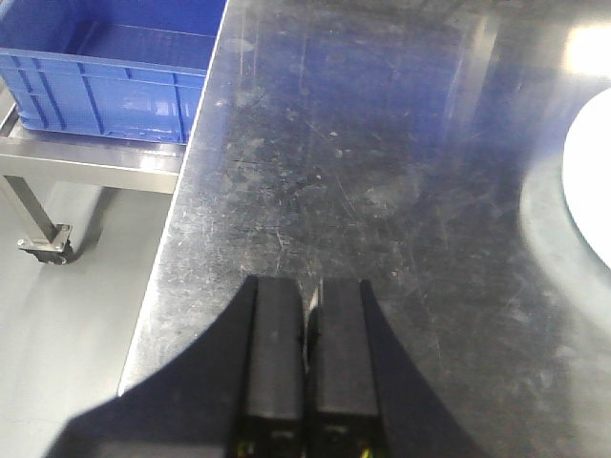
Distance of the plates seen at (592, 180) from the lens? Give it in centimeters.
approx. 29 cm
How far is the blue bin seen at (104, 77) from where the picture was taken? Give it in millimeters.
approx. 722 mm
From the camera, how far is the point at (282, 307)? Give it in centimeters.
approx. 10 cm
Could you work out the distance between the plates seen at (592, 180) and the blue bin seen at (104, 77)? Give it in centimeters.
approx. 66 cm
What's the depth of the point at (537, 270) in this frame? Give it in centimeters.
approx. 27 cm
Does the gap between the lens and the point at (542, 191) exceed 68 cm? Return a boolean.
false
